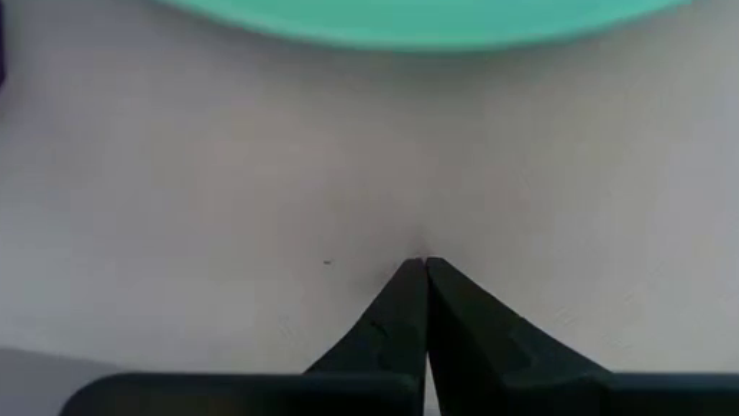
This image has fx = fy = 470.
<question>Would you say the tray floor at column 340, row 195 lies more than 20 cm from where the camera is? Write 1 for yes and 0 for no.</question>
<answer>0</answer>
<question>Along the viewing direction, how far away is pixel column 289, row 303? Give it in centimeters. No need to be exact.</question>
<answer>12 cm</answer>
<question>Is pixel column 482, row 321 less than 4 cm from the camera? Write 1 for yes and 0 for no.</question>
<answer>0</answer>
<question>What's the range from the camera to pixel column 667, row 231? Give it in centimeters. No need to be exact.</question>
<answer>12 cm</answer>
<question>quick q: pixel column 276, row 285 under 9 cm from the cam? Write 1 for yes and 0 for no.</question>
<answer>0</answer>
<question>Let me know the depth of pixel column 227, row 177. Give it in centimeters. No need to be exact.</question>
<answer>12 cm</answer>
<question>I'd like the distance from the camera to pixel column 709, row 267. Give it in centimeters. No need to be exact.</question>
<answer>12 cm</answer>
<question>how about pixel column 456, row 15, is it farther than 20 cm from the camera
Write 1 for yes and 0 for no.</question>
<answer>0</answer>
